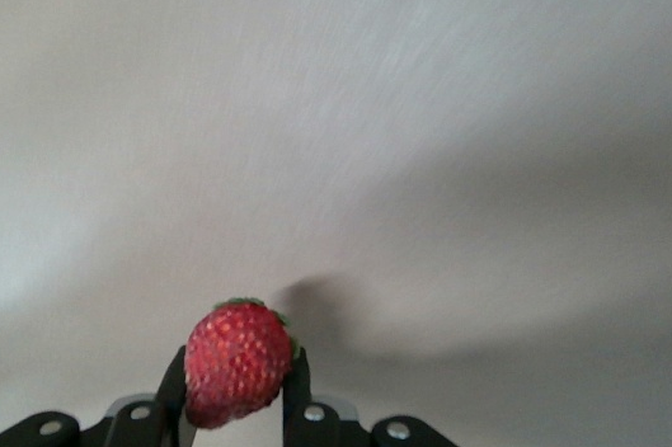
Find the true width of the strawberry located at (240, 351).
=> I'd put it at 3.0cm.
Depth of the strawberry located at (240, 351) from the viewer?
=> That's 12.7cm.
